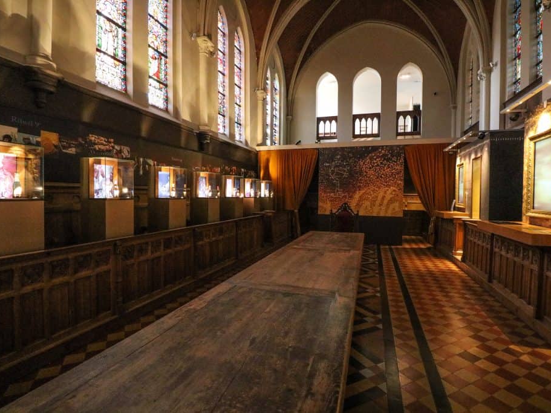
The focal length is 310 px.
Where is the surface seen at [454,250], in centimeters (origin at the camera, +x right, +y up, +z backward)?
(438, -108, -748)

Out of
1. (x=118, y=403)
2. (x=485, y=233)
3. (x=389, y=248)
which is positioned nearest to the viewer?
(x=118, y=403)

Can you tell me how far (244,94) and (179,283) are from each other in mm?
7101

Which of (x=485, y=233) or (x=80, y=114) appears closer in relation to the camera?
(x=80, y=114)

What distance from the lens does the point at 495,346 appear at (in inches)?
124

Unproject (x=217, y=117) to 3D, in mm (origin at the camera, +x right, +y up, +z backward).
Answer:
(-1498, 2325, -8175)

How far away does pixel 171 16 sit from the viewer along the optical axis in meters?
6.61

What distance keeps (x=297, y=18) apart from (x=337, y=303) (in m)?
13.0

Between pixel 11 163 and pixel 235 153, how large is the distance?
6.61 meters

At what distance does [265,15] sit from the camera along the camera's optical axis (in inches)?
401

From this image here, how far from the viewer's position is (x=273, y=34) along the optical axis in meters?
10.5

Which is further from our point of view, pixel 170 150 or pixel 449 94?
pixel 449 94

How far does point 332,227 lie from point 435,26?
949 centimetres

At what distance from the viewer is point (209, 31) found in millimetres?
7367

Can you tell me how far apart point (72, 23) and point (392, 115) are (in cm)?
1157

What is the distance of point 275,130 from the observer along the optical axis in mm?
13312

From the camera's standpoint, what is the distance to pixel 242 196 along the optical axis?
817cm

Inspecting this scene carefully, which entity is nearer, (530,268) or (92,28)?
(530,268)

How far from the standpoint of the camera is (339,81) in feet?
45.1

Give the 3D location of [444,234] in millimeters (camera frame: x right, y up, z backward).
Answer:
(4722, -777, -8574)

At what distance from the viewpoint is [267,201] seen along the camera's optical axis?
10.5 m

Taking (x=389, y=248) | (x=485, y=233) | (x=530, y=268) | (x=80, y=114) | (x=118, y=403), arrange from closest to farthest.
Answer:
(x=118, y=403) → (x=530, y=268) → (x=80, y=114) → (x=485, y=233) → (x=389, y=248)

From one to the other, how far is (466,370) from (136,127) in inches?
224
